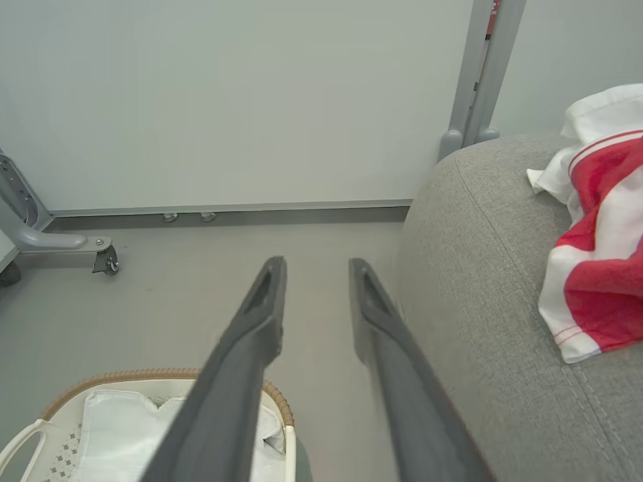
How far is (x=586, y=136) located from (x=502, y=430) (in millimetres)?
256

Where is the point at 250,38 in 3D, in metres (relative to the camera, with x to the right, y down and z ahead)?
(-0.119, -0.342, 0.537)

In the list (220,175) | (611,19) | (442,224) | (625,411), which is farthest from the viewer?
(220,175)

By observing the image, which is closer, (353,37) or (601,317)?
(601,317)

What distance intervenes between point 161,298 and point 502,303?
2.149 feet

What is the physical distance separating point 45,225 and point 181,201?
15.84 inches

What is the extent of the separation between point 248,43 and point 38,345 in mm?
707

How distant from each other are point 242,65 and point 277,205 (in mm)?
319

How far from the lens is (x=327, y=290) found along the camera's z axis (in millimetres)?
697

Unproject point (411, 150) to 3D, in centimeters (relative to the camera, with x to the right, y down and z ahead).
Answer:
(18.3, -18.5, 67.0)

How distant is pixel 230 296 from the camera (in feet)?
2.252

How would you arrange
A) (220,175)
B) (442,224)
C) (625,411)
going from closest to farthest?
(625,411), (442,224), (220,175)

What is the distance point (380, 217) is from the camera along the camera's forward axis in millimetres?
859

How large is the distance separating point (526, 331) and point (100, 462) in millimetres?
504

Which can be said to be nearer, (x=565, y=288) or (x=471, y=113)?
(x=565, y=288)

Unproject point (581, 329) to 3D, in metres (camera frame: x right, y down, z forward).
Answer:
(0.166, 0.057, 0.212)

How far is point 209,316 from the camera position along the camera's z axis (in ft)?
2.143

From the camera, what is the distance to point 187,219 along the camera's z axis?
2.978 ft

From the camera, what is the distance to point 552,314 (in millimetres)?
222

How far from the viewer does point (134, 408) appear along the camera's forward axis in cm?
40.4

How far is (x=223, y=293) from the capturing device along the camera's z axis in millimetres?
696

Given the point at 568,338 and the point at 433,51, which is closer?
the point at 568,338

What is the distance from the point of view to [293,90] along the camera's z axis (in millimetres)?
594
